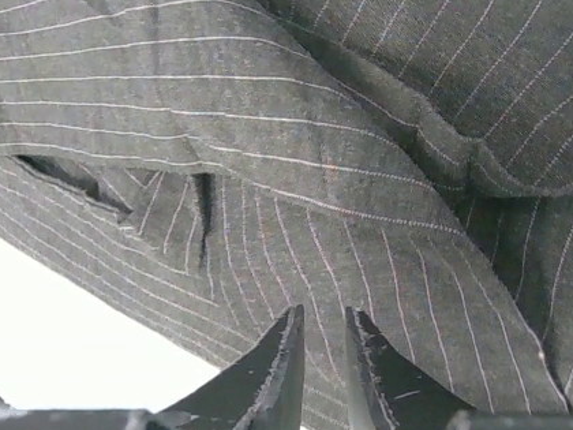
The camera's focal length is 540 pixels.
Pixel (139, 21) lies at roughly 206 mm from the camera.
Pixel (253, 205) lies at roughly 209 mm from the camera.
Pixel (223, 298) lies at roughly 244 mm from the camera.
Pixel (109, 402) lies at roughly 371 mm from the camera.
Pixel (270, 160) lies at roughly 169 mm from the camera.
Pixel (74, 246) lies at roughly 323 mm from the camera.
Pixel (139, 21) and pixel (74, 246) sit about 164 mm from each other.
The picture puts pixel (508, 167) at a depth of 149 mm.
